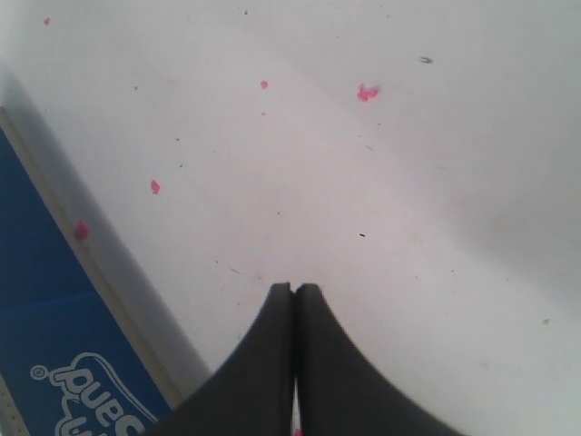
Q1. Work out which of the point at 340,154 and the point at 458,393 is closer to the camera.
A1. point at 458,393

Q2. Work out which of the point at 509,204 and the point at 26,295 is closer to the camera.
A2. point at 509,204

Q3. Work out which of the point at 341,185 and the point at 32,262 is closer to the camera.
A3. point at 341,185

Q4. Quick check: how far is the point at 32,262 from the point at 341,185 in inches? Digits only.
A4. 8.3

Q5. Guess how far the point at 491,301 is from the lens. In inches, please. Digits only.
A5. 6.5

